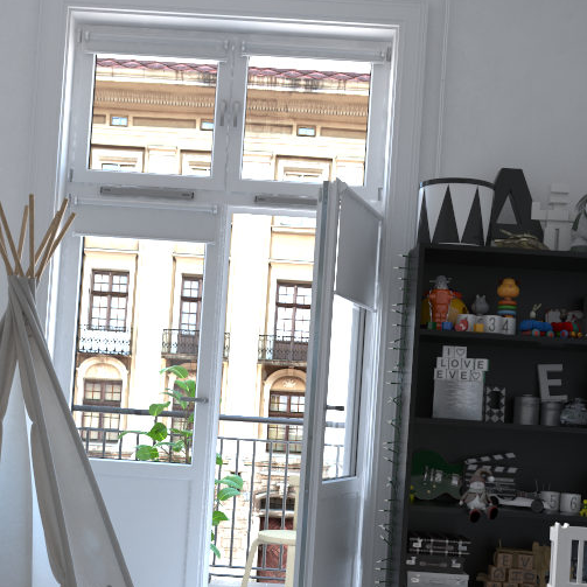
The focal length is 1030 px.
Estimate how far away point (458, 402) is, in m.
3.603
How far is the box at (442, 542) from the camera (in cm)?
373.2
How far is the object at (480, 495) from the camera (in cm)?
354.5
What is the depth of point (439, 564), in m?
3.699
